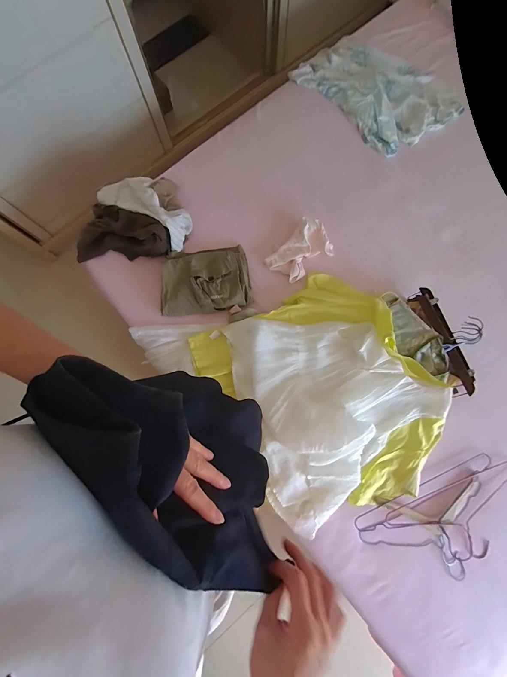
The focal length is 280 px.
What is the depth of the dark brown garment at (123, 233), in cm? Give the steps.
Opposite edges: (77, 240), (170, 236)
Physical span ≈ 30.0 cm
Span in pixels = sqrt((170 - 77)^2 + (240 - 236)^2) = 93 px
Depth = focal length * physical span / span in pixels = 280 * 30.0 / 93 = 90.3 cm
